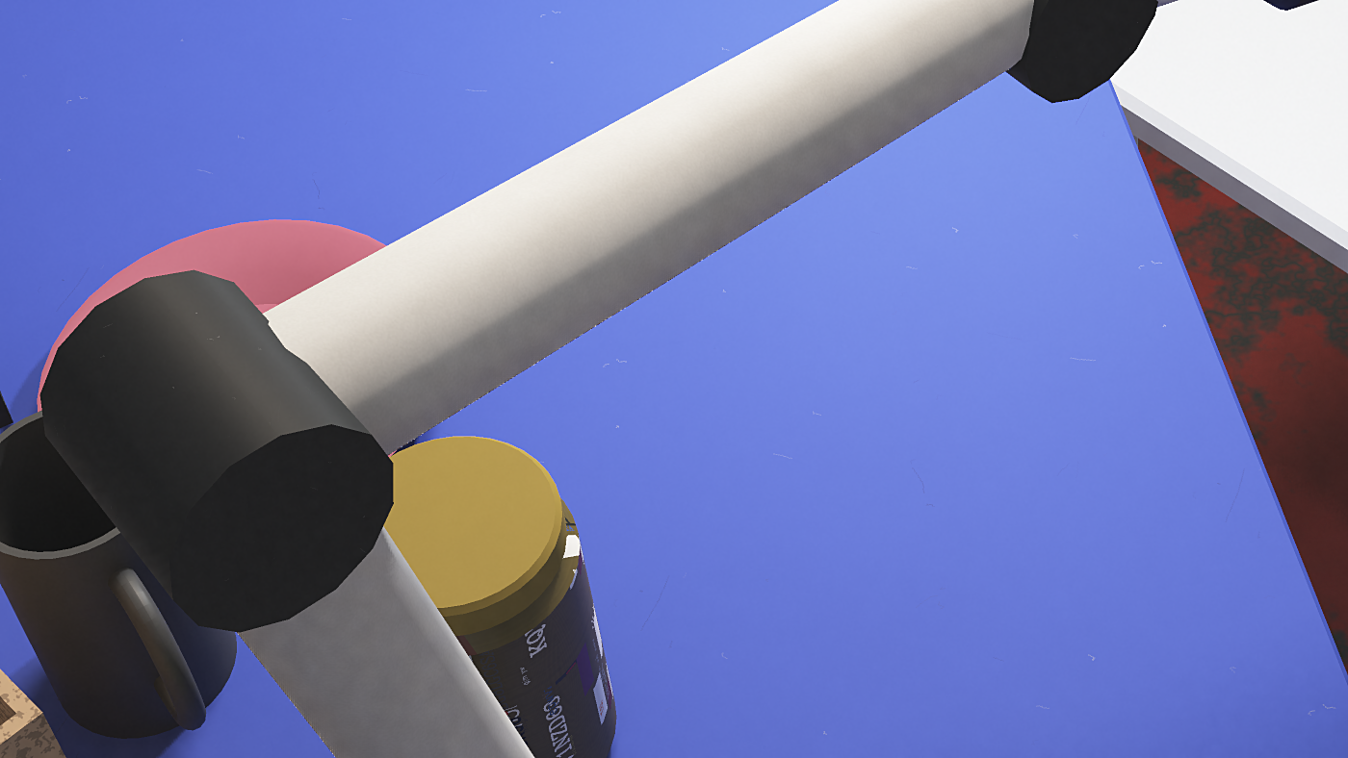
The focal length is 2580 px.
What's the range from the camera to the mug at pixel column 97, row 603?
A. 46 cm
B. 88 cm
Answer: B. 88 cm
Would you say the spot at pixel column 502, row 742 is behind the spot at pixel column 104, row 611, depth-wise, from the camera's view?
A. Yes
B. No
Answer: B. No
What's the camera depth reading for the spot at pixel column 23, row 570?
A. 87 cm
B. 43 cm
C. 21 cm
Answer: A. 87 cm
